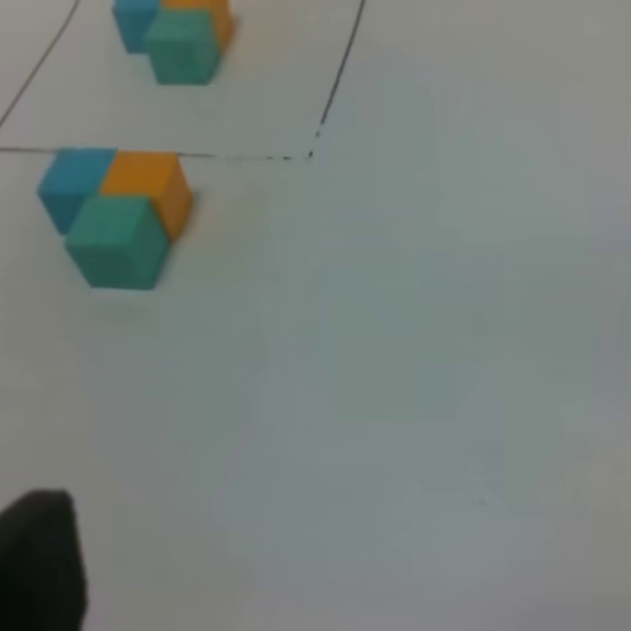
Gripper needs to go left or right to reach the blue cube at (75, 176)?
left
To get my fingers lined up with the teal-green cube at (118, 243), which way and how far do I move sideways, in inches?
4.5 inches to the left
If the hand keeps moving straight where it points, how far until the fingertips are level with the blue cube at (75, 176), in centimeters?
about 38.9 centimeters
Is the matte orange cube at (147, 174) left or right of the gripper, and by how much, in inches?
4.2 inches to the left
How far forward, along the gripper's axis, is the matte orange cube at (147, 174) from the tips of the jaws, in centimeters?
about 38.3 centimeters
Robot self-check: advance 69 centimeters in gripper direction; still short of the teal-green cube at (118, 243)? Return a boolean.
false
